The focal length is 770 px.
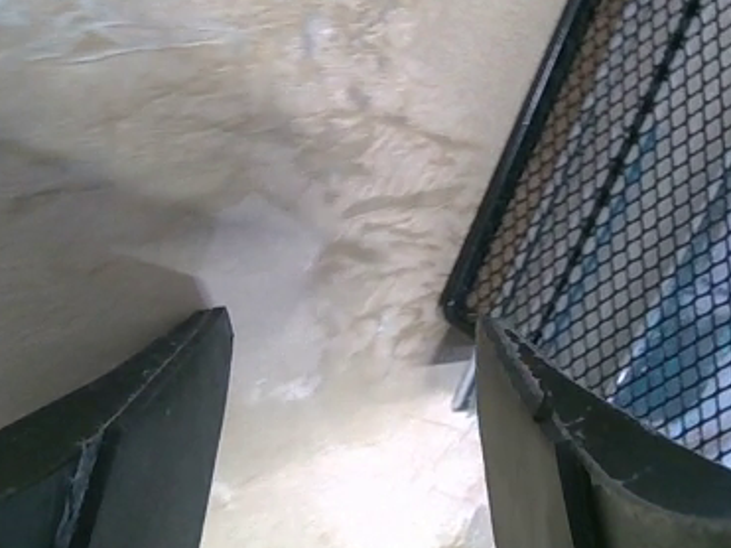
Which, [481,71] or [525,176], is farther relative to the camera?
[525,176]

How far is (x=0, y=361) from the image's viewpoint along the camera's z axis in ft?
0.417

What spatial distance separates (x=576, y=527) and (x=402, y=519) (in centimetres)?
19.4

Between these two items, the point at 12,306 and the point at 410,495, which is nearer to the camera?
the point at 12,306

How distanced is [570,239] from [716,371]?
46mm

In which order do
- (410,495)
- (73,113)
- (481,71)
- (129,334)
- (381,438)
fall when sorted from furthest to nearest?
1. (410,495)
2. (381,438)
3. (481,71)
4. (129,334)
5. (73,113)

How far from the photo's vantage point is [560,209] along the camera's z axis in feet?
0.642

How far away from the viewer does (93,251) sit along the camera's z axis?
12.9cm

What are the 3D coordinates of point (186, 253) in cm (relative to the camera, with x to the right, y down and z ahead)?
(-3.3, -0.4, 14.3)

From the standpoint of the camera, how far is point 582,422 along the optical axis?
92 millimetres

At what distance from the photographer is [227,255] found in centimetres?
15.0

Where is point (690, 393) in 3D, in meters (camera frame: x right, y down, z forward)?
(0.075, 0.027, 0.177)

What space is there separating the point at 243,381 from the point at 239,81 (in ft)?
0.225

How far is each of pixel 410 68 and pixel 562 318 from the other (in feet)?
0.255

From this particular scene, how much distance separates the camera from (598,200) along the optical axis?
0.190m

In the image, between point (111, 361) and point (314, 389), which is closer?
point (111, 361)

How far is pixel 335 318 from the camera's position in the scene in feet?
0.603

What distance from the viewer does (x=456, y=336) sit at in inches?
8.99

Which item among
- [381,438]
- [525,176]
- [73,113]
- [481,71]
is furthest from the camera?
[381,438]

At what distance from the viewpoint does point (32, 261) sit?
122 mm

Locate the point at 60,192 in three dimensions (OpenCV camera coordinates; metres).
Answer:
(-0.047, -0.013, 0.120)

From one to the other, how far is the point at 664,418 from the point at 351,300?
0.259ft
